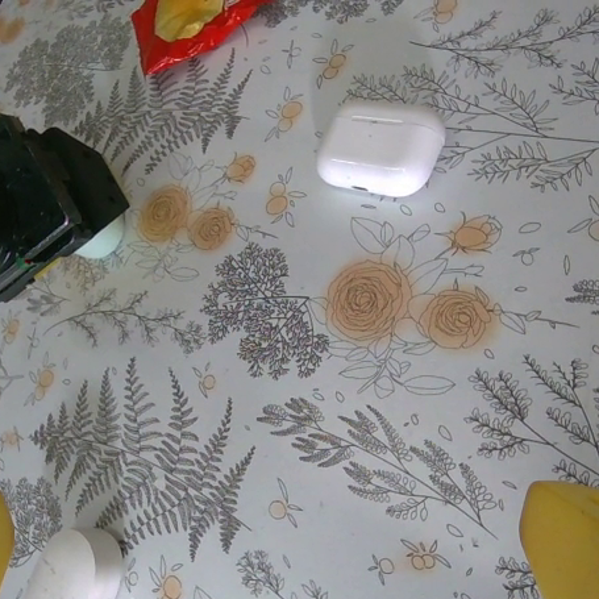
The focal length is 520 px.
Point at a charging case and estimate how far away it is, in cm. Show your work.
Position in the image: (381, 148)
Edge pixels: (325, 136), (436, 157)
Size in pixels = sqrt((436 - 325)**2 + (157 - 136)**2) = 113 px
Real size ~ 5.5 cm
Distance from the camera = focal length * real size / size in pixels = 520 * 5.5 / 113 = 25.3 cm
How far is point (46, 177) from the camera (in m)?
0.227
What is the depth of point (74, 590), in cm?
23.9
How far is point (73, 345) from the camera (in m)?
0.326
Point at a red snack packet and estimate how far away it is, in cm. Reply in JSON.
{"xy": [158, 53], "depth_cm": 34.8}
